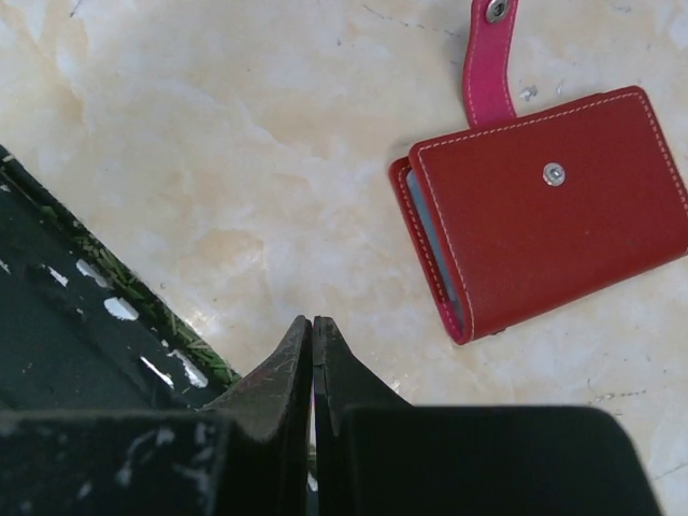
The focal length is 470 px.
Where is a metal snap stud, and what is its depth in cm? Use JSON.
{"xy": [554, 172], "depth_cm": 17.4}
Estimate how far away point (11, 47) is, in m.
0.17
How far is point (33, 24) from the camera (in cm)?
16.8
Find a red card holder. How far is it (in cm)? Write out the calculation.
Position in the image: (560, 210)
Endpoints: (418, 253), (669, 152)
Size in pixels = √((669 − 418)² + (253 − 152)²) = 271 px
Real size ≈ 10.7 cm
Depth = focal length × real size / size in pixels = 470 × 10.7 / 271 = 18.6 cm
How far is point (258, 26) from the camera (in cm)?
18.1
